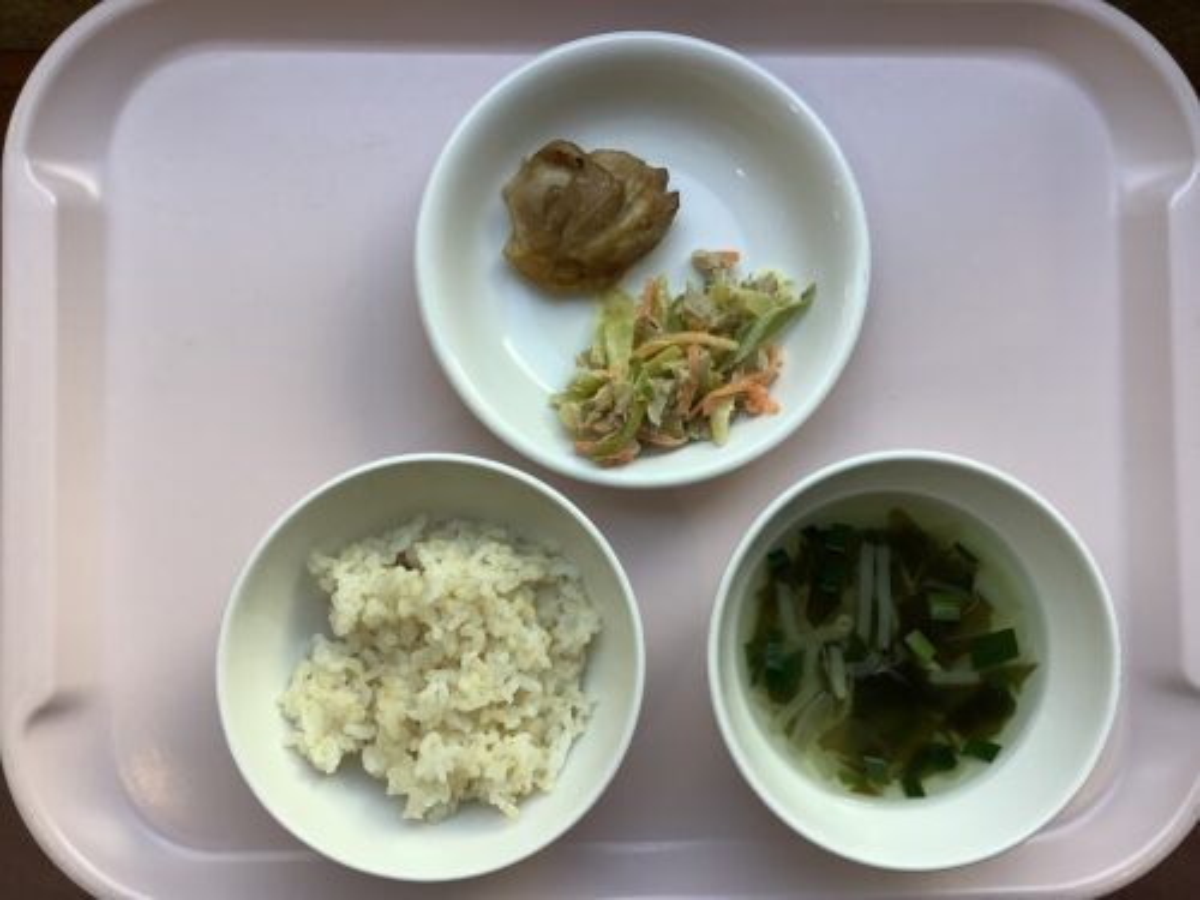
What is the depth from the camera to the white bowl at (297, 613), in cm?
34.4
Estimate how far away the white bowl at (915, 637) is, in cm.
34.4
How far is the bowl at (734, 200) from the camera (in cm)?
35.8
